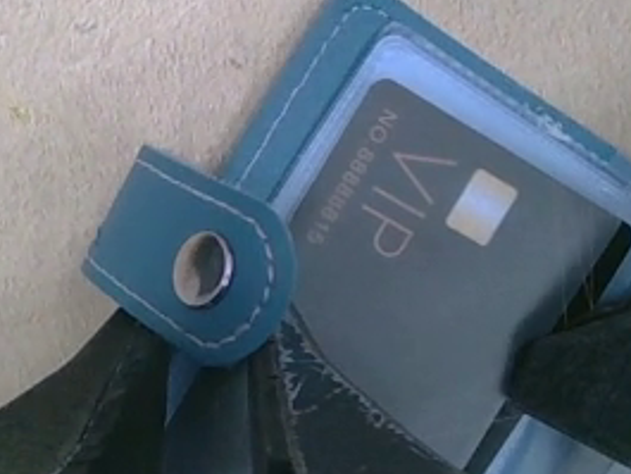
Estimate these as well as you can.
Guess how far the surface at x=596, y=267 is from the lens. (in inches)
6.5 inches
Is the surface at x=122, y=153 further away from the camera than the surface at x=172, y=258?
yes
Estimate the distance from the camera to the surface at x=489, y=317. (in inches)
6.4 inches
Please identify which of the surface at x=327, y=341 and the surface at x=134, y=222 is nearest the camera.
the surface at x=134, y=222
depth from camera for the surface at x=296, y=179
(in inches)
6.0 inches
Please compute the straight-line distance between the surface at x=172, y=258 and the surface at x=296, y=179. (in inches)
1.3 inches
